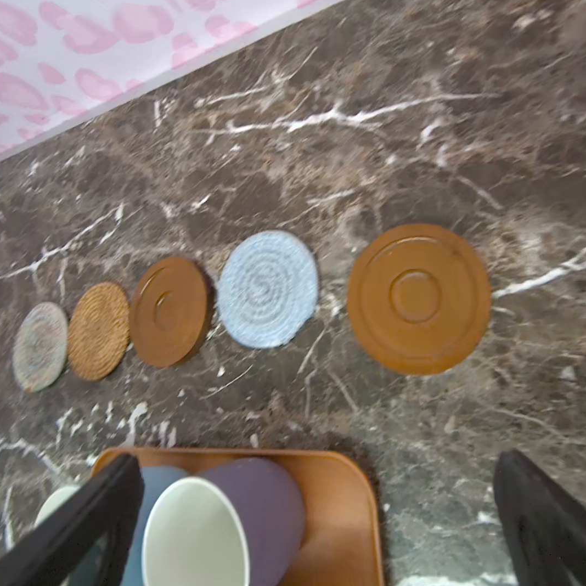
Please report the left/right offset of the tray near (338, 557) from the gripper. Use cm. right by 1.9
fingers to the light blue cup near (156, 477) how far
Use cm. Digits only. 28.1
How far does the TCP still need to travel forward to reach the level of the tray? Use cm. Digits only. 9.1
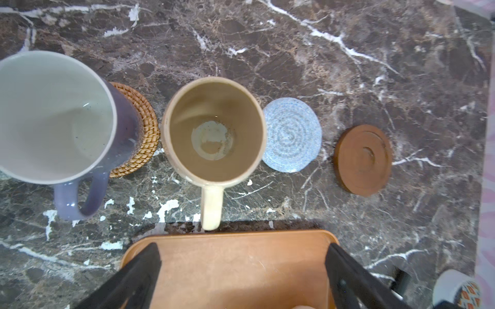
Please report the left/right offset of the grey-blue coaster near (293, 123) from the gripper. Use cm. right by 8.0
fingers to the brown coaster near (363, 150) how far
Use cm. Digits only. 28.7
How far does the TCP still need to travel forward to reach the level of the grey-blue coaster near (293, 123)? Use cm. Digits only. 18.8
